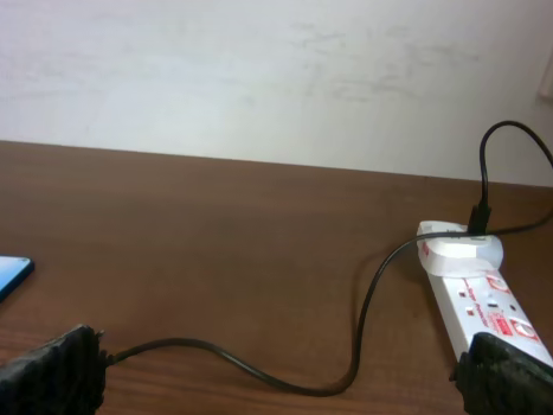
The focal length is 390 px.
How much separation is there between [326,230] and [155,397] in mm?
264

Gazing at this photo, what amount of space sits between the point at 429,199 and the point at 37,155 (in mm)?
599

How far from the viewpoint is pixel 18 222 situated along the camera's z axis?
1.452 feet

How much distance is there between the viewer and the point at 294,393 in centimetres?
27.0

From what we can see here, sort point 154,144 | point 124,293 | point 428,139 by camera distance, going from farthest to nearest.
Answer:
1. point 154,144
2. point 428,139
3. point 124,293

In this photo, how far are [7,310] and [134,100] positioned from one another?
14.78 inches

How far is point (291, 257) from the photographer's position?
409mm

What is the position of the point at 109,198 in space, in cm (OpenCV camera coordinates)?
(-21.5, -1.1, 50.0)

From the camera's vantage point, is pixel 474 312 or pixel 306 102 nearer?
pixel 474 312

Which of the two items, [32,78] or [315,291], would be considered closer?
[315,291]

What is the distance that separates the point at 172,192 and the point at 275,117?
198mm

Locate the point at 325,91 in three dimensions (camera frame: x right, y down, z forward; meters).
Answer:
(0.073, -0.173, 0.574)

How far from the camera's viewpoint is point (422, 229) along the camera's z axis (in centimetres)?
42.3

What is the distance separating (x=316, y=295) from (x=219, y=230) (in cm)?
14.8

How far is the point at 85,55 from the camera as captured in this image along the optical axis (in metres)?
0.58

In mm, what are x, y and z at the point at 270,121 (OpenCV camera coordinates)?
(-9, -134, 601)

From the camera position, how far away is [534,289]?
0.38 metres

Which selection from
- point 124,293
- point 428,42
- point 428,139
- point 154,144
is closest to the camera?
point 124,293

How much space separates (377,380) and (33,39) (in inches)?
25.28

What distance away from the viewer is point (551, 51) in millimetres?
524

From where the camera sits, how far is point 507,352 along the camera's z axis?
3.07 inches

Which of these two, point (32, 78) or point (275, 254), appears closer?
point (275, 254)

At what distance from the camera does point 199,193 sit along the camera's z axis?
523 millimetres
